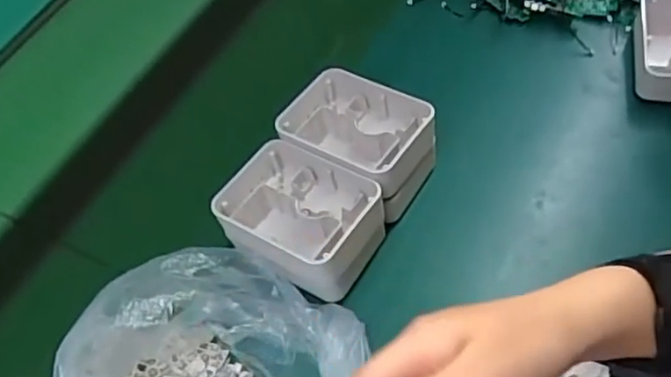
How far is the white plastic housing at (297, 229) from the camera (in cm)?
55.6
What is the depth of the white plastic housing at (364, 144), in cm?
60.6
